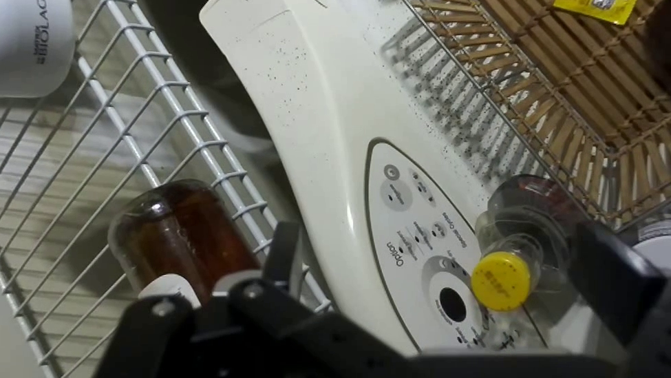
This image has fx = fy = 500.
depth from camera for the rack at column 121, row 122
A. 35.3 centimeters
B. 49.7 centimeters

A

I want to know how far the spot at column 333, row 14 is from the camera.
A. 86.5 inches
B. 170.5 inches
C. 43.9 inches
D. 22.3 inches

D

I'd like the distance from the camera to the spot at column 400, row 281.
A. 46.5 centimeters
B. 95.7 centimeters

A

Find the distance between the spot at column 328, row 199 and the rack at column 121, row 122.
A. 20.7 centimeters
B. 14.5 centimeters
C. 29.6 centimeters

A

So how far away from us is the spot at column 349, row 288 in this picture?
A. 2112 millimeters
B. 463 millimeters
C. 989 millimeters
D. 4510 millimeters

B

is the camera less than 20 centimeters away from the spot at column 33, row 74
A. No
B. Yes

A

